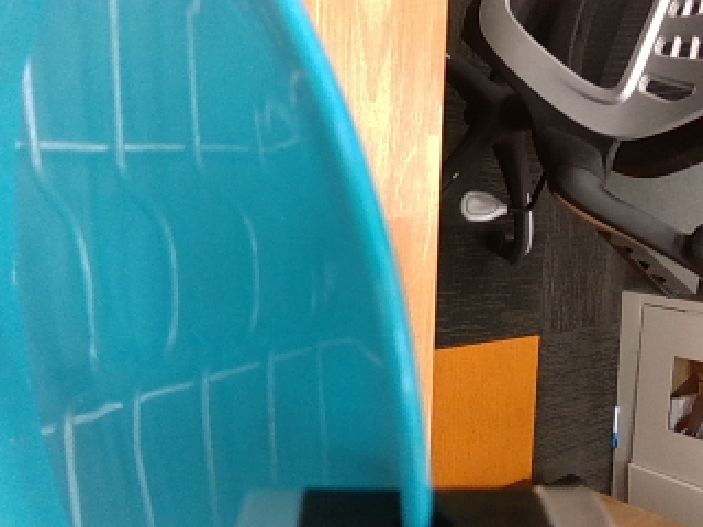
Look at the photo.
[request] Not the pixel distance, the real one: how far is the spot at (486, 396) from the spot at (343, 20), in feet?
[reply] approx 4 feet
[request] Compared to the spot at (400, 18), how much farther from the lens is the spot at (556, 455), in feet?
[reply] Around 4 feet, I think.
